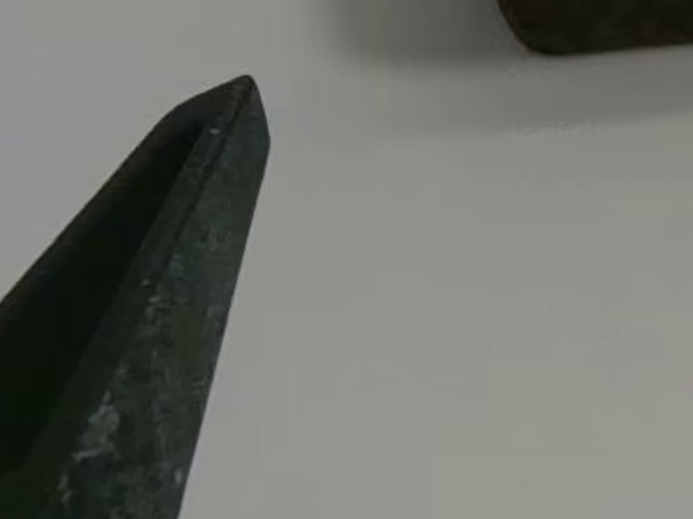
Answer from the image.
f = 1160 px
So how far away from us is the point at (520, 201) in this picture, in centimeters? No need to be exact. 43 centimeters.
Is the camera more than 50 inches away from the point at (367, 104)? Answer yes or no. No.
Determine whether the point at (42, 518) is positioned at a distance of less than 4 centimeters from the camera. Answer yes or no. No.
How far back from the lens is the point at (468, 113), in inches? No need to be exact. 19 inches.
